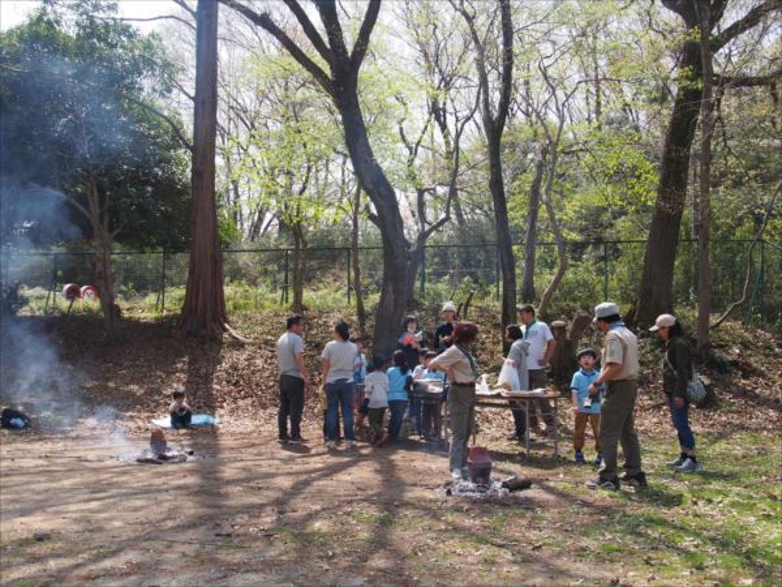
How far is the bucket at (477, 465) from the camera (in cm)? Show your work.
Edges: (481, 446), (477, 484)
Real size ≈ 37.2 cm
Size in pixels = √((481 - 477)² + (484 - 446)²) = 38 px
Focal length ≈ 830 px
Distance = focal length × real size / size in pixels = 830 × 37.2 / 38 = 812.5 cm
